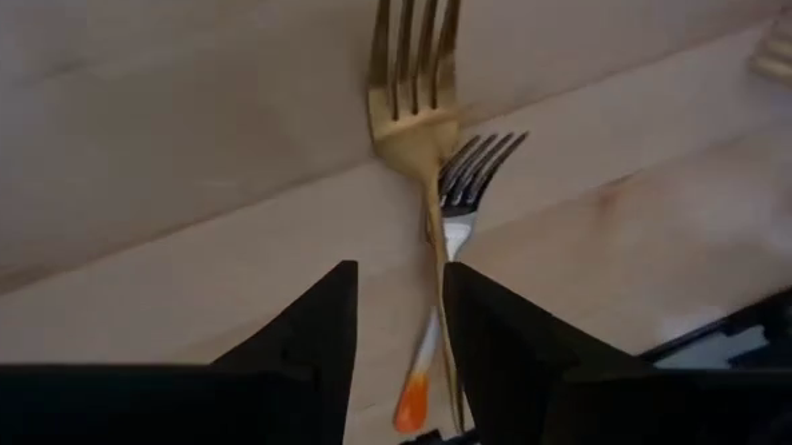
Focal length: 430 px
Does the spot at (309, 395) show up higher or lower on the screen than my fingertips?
lower

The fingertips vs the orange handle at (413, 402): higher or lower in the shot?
higher

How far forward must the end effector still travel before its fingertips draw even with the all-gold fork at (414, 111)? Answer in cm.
3.1 centimetres

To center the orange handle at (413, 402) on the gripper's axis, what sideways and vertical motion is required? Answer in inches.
0.5 inches to the right; 4.4 inches down

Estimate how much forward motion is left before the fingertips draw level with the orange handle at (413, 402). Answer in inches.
2.9 inches

